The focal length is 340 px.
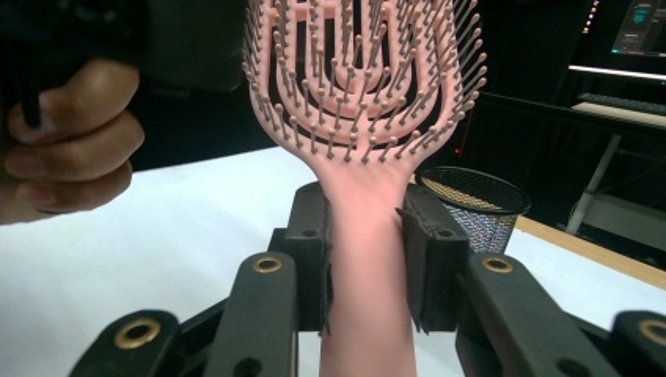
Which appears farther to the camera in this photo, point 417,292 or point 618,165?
point 618,165

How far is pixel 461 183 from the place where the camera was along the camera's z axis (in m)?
0.301

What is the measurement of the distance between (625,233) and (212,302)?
1745mm

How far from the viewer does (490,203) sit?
0.922ft

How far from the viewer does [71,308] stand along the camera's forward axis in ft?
0.786

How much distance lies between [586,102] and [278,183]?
127.2 centimetres

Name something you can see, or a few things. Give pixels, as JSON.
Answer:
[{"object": "mesh cup", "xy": [472, 208]}]

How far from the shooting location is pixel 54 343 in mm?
214

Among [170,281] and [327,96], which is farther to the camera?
[170,281]

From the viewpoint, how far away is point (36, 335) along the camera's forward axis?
0.716 feet

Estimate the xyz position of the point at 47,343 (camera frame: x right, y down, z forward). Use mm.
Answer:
(-179, 98, 214)

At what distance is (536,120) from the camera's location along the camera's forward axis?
5.062ft

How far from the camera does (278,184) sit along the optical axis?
0.471 metres

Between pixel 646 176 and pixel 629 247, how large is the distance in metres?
0.464

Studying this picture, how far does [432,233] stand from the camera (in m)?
0.072

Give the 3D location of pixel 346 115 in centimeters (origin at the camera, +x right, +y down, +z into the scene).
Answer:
(0.4, -1.9, 8.7)

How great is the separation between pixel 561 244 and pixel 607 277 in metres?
0.089

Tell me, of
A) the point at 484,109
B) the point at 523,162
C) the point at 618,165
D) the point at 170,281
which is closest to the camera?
the point at 170,281
